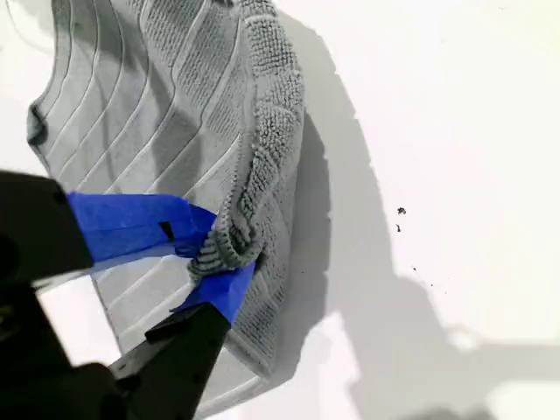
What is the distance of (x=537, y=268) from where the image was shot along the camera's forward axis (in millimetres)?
156

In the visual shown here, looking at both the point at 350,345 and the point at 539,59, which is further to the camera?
the point at 350,345

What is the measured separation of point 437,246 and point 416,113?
0.200ft

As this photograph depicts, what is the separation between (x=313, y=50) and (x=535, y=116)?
11.0 centimetres

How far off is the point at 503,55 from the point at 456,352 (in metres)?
0.127

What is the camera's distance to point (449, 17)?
17.0 centimetres

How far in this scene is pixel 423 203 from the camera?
0.181 m

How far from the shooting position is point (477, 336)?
0.171m

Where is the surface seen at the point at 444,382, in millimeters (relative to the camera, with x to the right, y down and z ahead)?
(74, 79, 180)

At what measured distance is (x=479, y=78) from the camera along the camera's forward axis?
0.164m

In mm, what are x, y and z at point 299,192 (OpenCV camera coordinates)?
(10, -9, 221)

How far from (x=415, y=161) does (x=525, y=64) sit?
0.056 metres

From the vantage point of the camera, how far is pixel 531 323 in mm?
158

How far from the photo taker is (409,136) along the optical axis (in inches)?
7.19

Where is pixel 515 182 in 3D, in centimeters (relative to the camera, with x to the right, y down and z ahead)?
(9.3, -1.1, 15.9)

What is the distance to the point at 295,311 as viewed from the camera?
0.230 m

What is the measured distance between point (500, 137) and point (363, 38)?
7.9 cm

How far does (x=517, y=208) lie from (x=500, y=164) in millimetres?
19

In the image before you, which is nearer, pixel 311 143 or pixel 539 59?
pixel 539 59

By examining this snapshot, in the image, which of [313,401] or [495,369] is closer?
[495,369]

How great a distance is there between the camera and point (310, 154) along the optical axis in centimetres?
21.6
